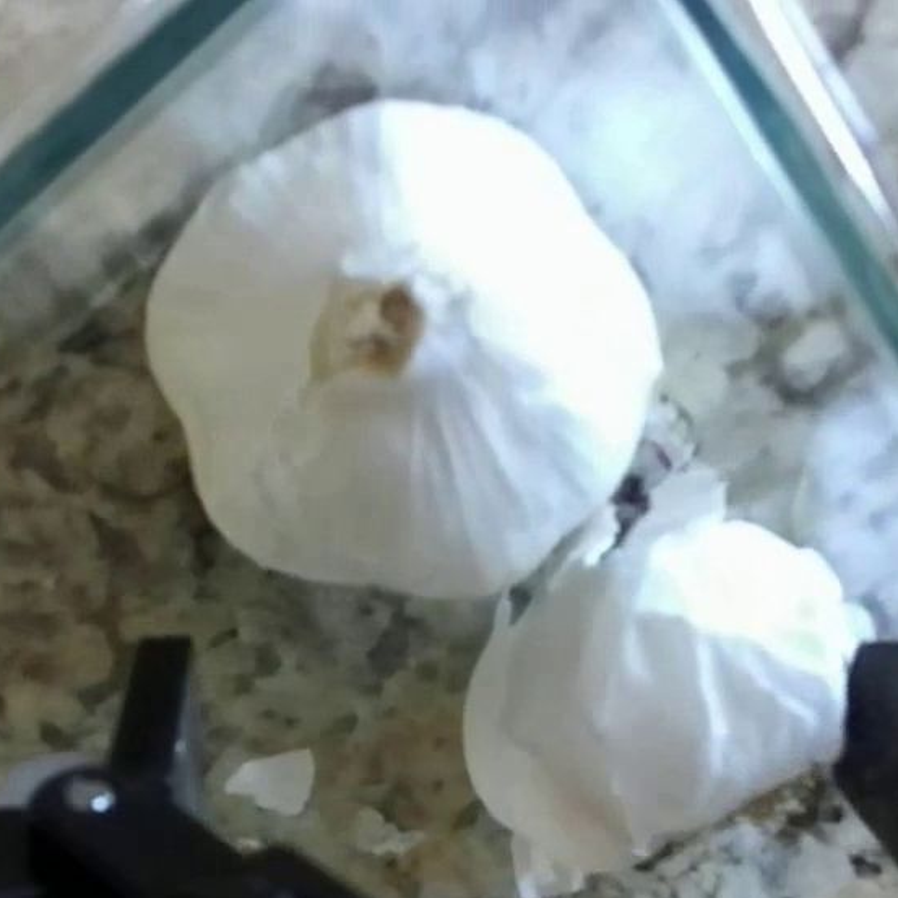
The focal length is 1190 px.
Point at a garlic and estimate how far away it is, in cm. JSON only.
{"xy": [398, 328], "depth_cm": 12.5}
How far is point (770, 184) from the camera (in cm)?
16.6
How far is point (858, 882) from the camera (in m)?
0.208
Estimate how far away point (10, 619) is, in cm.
18.6
